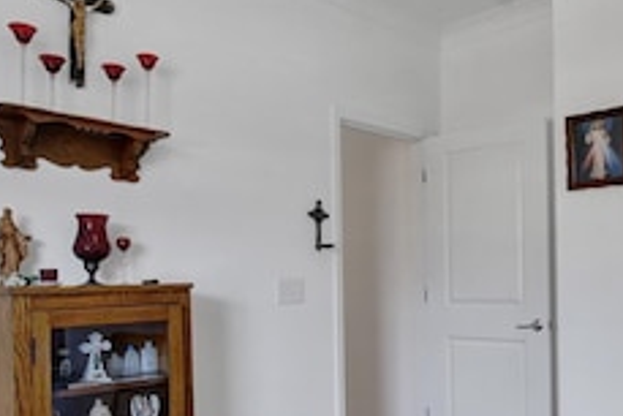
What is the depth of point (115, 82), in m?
2.461
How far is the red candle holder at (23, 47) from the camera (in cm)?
220.7
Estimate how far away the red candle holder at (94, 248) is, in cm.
235.5
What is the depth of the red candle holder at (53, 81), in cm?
232.2
